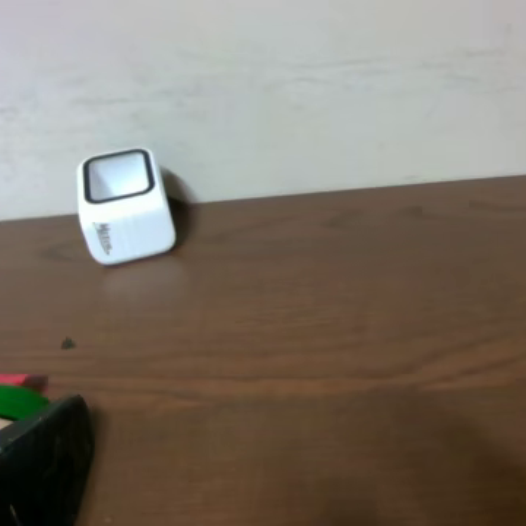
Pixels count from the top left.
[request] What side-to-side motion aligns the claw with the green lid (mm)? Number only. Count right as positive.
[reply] -169
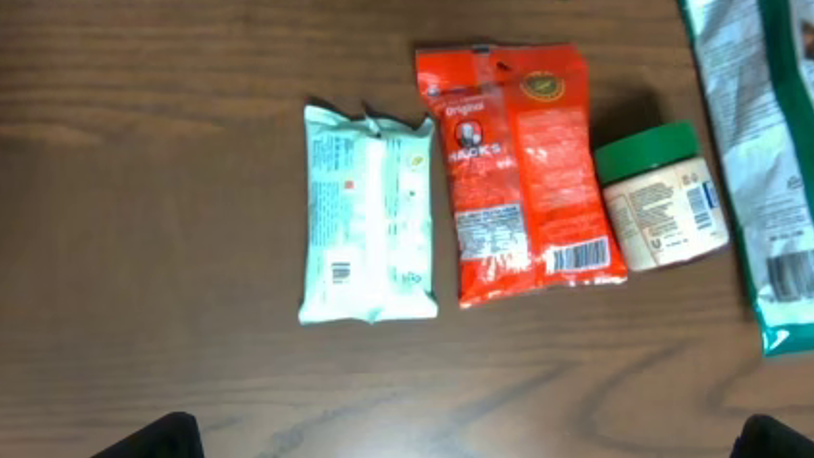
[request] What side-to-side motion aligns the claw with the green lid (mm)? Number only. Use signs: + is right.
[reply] 119
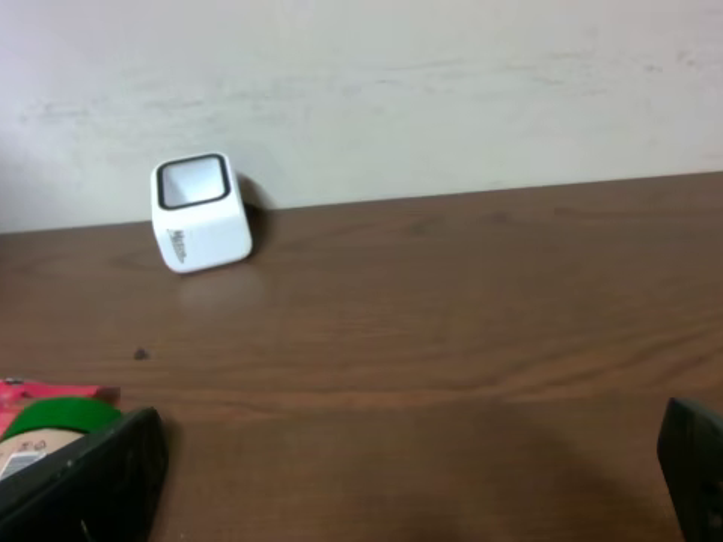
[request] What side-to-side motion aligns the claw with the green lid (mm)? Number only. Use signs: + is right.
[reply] -169
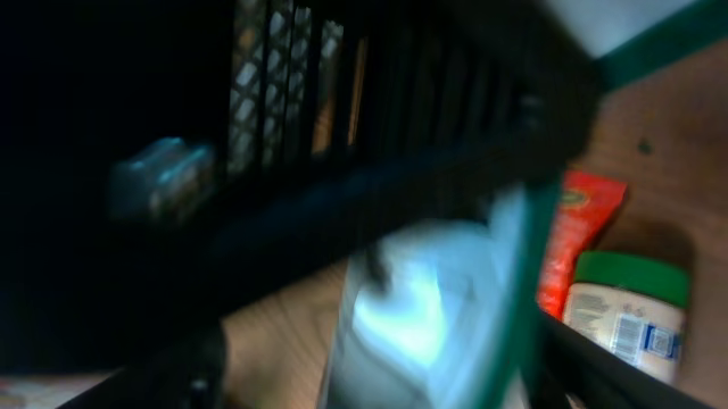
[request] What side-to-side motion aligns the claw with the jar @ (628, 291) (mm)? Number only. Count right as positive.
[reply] 174
